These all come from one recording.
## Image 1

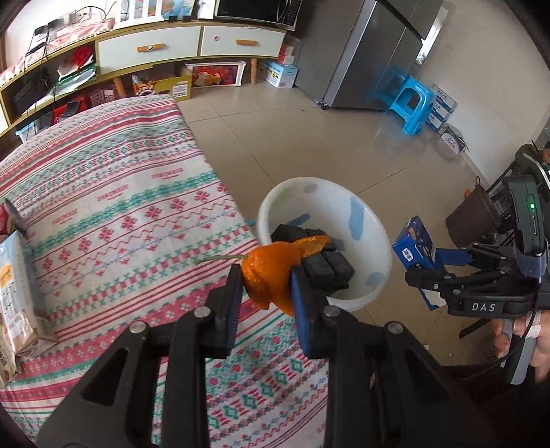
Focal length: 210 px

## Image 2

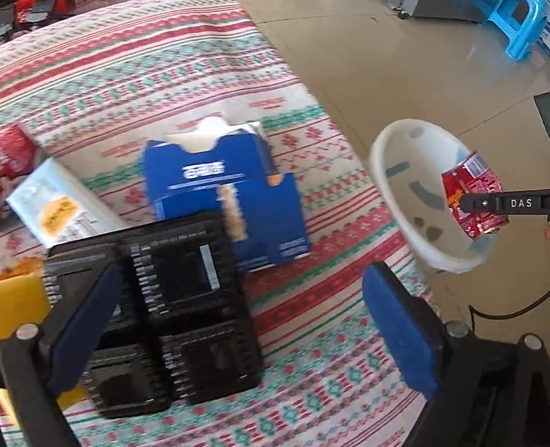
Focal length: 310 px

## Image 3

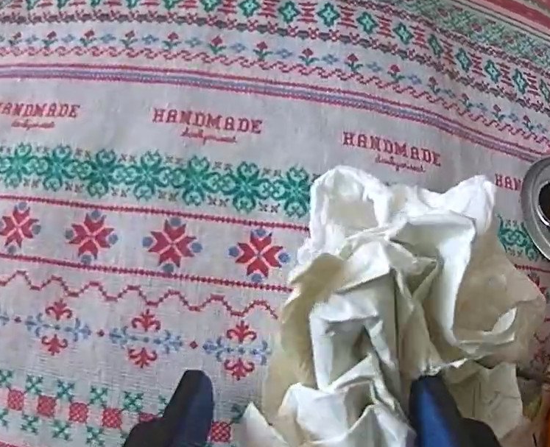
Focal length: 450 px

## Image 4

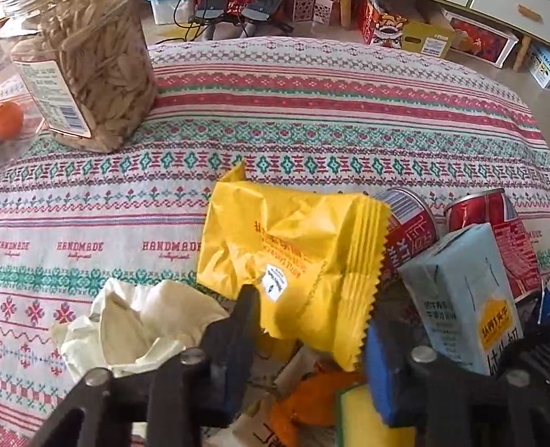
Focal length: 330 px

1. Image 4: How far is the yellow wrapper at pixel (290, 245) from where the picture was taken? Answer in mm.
Roughly 123mm.
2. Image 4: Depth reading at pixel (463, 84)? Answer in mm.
About 307mm from the camera.
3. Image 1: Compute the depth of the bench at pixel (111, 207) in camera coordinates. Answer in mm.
178mm from the camera.
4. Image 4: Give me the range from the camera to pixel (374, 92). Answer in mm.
284mm, roughly.
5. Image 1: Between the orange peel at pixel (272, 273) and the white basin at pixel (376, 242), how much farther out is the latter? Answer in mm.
Depth difference is 179mm.
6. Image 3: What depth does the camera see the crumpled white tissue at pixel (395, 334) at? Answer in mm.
It's about 107mm away.
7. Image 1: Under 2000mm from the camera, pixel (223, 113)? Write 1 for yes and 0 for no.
1
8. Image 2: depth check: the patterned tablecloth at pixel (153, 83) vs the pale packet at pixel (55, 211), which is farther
That's the patterned tablecloth.
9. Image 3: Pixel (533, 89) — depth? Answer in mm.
Roughly 205mm.
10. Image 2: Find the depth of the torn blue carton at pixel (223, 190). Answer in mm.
Maybe 192mm.
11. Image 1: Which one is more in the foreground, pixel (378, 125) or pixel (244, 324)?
Pixel (244, 324) is the nearer one.
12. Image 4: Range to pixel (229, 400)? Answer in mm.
Its depth is about 70mm.
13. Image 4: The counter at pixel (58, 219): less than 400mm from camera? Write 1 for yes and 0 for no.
1
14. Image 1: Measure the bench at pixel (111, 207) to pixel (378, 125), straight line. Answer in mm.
About 1609mm.
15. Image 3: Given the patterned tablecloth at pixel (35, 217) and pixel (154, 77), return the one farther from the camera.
Farther: pixel (154, 77)
